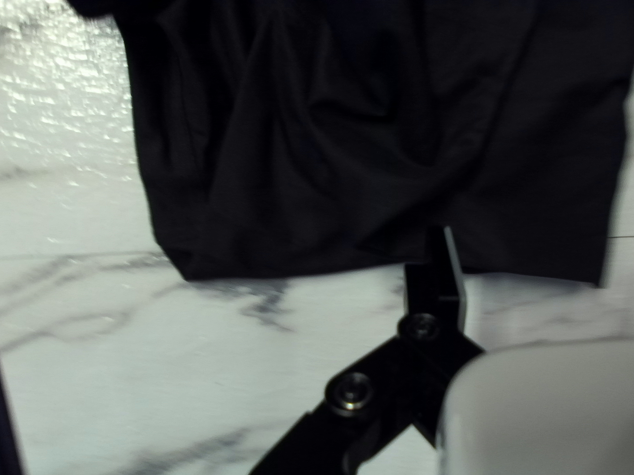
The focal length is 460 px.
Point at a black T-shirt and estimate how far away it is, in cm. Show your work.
Location: (354, 121)
Edges: (136, 141), (625, 141)
Apparent size = 625 - 136 = 489 px
Actual size ≈ 27.8 cm
Distance from the camera = focal length × actual size / apparent size = 460 × 27.8 / 489 = 26.2 cm
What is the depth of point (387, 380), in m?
0.100
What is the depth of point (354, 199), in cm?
25.5
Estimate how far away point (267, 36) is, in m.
0.242
